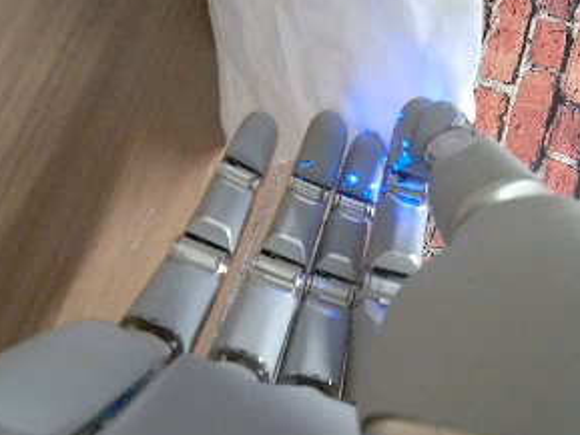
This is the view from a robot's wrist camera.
the depth at the spot at (25,17)? Answer in a sentence.
I'd estimate 159mm.
The spot at (125,51) or the spot at (195,105), which one's closer? Answer in a sentence.
The nearer one is the spot at (125,51).
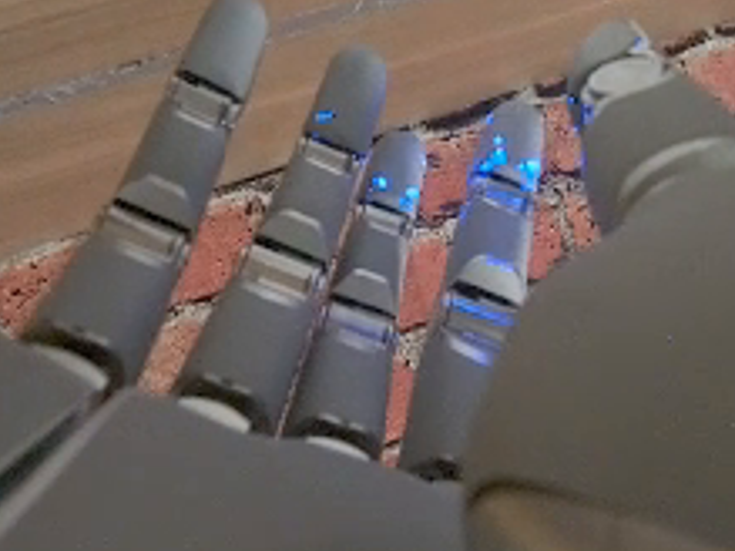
the depth at the spot at (330,512)? Answer in a sentence.
I'd estimate 68mm.
The spot at (72,472) or the spot at (699,11), which one's closer? Answer in a sentence.
The nearer one is the spot at (72,472).
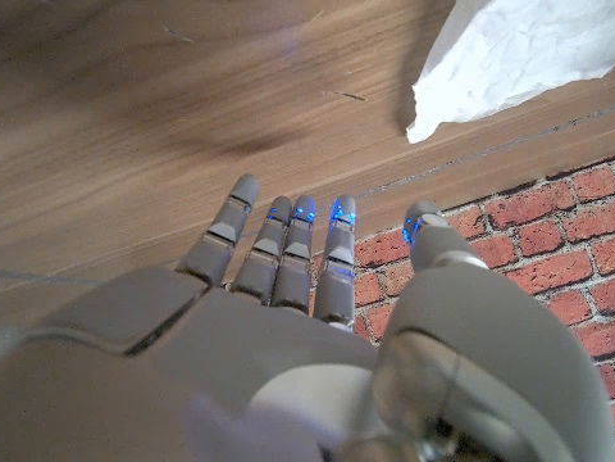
the depth at the tissue at (537,53)? Answer in a sentence.
I'd estimate 204mm.
The spot at (153,181) or the spot at (117,140), which one's closer? Answer in a sentence.
The nearer one is the spot at (117,140).
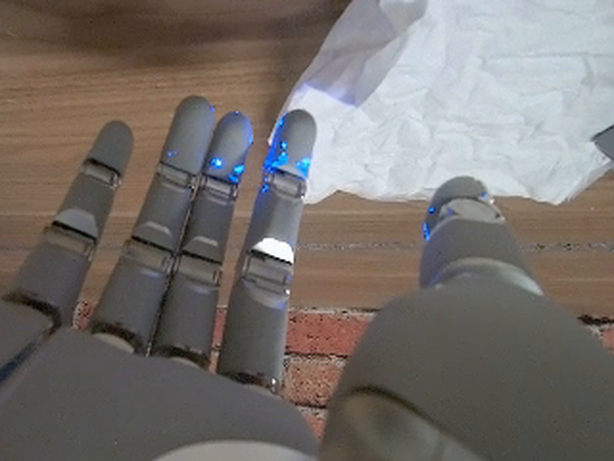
the depth at the spot at (22,218)? Answer in a sentence.
I'd estimate 348mm.
The spot at (311,298) or the tissue at (557,52), which one's closer? Answer in a sentence.
The nearer one is the tissue at (557,52).
